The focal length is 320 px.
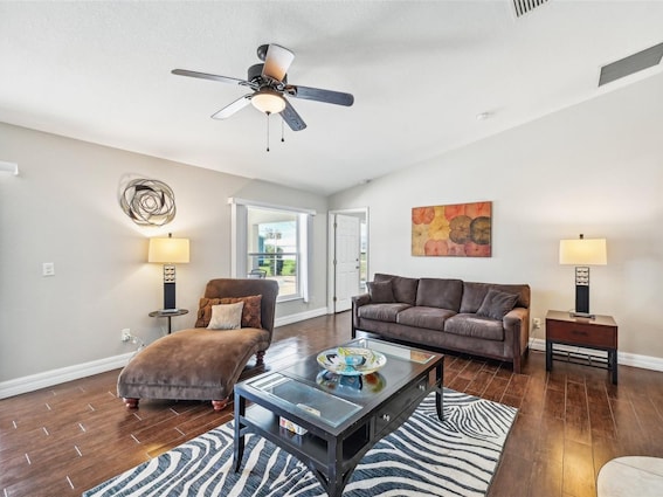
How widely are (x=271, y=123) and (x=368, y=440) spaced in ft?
9.43

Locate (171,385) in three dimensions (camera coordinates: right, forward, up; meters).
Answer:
(-1.26, 2.51, -1.07)

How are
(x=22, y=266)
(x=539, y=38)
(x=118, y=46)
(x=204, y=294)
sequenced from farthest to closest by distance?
(x=204, y=294) → (x=22, y=266) → (x=539, y=38) → (x=118, y=46)

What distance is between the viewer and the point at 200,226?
4.16m

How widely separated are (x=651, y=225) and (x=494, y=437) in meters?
3.02

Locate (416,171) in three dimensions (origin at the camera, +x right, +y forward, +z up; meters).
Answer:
(1.36, 5.06, 1.23)

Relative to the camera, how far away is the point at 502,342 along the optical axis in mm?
3338

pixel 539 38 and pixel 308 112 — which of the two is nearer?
pixel 539 38

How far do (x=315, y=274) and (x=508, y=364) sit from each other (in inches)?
132

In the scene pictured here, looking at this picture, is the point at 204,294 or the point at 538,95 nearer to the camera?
the point at 538,95

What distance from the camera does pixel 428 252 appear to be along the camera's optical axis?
4876 mm

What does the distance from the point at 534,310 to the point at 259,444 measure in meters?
3.65

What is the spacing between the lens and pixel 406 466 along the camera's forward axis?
1873 mm

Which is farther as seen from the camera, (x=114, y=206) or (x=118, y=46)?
(x=114, y=206)

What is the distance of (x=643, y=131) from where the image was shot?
3362 mm

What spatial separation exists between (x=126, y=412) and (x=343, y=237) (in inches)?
178

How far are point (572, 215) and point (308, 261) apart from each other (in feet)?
12.7

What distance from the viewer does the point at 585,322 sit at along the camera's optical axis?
124 inches

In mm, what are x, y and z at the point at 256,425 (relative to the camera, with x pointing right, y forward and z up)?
(-409, 1743, -965)

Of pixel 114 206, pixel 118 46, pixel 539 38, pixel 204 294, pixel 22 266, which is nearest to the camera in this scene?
pixel 118 46

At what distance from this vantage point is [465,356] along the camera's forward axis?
378 centimetres

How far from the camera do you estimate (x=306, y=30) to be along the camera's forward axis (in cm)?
202

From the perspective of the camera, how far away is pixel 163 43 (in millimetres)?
2016
